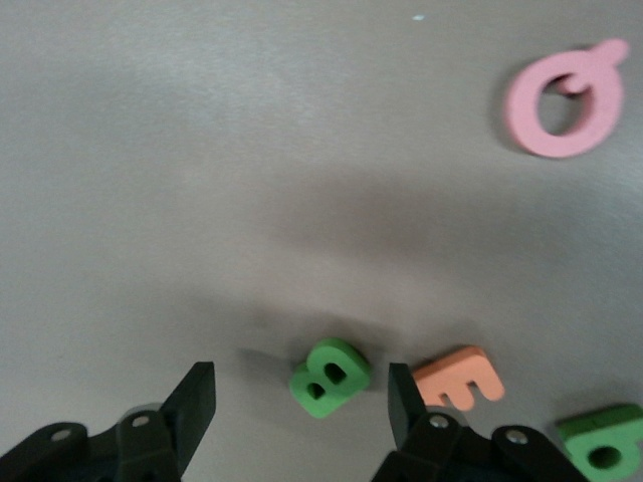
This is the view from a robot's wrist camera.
[request] With left and right reversed by mistake, which of the orange letter at column 460, row 377 or the pink letter at column 565, row 98 would be picked as 'the one on the left'?
[reply] The pink letter.
[request] Suppose the left side of the image were blacked out. Would the pink letter at column 565, row 98 be hidden?
[reply] No.
